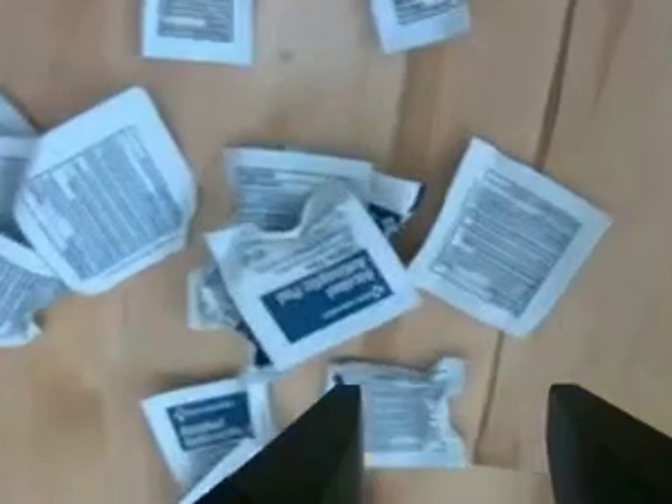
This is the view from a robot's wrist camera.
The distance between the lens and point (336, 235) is 23 cm.
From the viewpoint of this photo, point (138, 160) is 24 cm away.
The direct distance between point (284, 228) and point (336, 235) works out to 2 cm.
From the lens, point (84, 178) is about 24 cm away.
